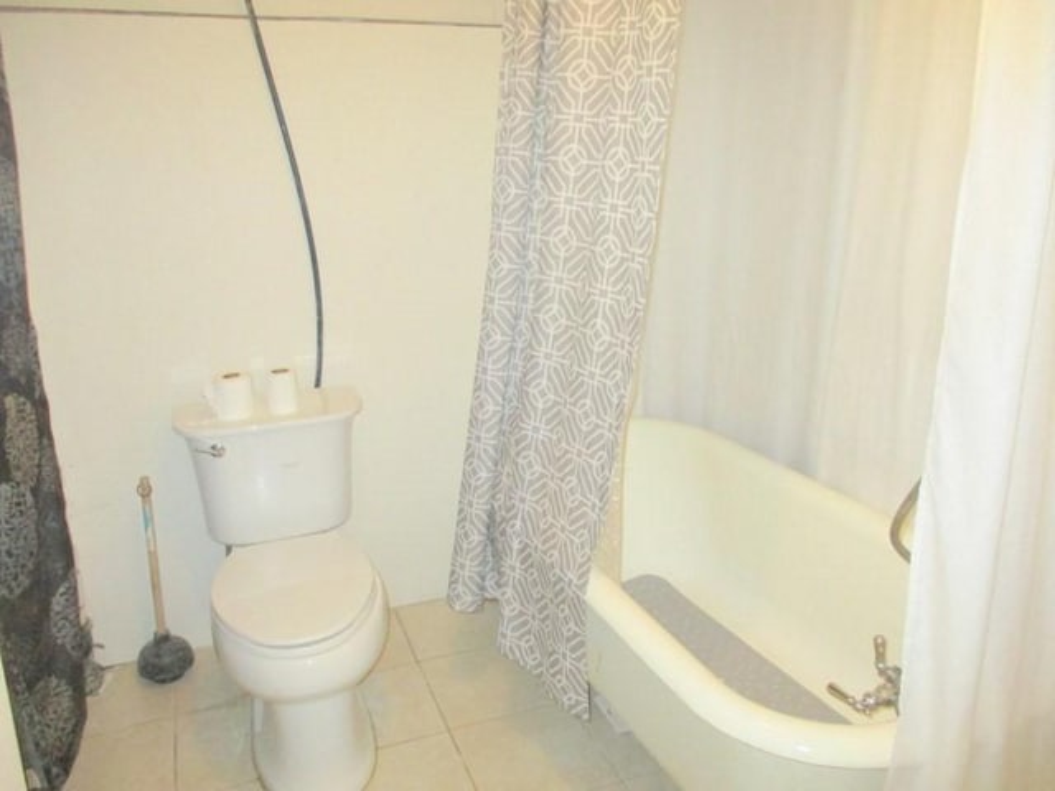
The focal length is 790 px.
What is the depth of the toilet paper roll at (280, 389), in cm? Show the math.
Edges: (278, 367), (284, 416)
Actual span: about 12.8 cm
Span in pixels = sqrt((284 - 278)^2 + (416 - 367)^2) = 49 px
Depth = focal length * actual span / span in pixels = 790 * 12.8 / 49 = 206.4 cm
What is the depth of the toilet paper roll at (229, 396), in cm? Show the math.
Edges: (204, 395), (253, 395)
Actual span: about 12.7 cm
Span in pixels = 253 - 204 = 49 px
Depth = focal length * actual span / span in pixels = 790 * 12.7 / 49 = 204.8 cm
